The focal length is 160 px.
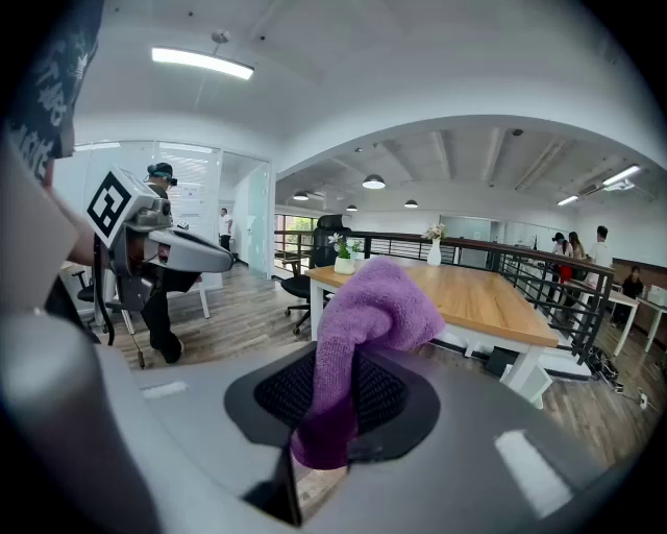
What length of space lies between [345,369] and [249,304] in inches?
90.05

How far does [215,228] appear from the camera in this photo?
222.8cm

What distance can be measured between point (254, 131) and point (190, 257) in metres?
3.595

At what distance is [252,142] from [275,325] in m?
3.200

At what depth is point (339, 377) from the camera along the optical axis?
0.086 m

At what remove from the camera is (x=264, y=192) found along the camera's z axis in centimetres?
287.0

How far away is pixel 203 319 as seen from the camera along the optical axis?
4.808 ft

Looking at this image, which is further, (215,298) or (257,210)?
(257,210)

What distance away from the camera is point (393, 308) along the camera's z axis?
10.1 centimetres

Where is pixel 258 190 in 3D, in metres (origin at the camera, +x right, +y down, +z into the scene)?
(-1.655, -1.613, 3.012)

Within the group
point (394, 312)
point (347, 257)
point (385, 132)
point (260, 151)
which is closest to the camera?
point (394, 312)

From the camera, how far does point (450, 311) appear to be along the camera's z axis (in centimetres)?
40.9

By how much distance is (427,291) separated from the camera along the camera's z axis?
56.8 cm

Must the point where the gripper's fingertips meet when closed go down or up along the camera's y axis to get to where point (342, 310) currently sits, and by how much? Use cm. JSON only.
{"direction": "up", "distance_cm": 2.3}

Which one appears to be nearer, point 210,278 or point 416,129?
point 416,129

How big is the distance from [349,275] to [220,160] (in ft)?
9.873

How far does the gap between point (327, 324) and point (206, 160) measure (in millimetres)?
3284

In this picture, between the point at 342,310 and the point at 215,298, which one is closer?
the point at 342,310

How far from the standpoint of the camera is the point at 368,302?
102mm

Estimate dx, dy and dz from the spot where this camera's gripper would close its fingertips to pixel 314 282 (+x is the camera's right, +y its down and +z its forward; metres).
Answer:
(-0.106, 0.036, 0.709)

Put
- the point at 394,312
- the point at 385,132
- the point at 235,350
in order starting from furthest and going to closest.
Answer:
the point at 385,132 > the point at 235,350 > the point at 394,312

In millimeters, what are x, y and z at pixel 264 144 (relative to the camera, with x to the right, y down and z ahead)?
(-1404, -2368, 2486)

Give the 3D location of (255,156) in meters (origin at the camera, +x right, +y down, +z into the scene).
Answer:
(-1.514, -2.050, 2.451)

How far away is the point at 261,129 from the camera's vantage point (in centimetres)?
233.2

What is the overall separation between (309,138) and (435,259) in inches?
103.93

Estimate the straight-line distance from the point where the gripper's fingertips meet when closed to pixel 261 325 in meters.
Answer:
1.731

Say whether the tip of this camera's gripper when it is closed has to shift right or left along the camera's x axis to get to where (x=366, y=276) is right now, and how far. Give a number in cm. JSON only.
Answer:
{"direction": "right", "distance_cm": 2.8}
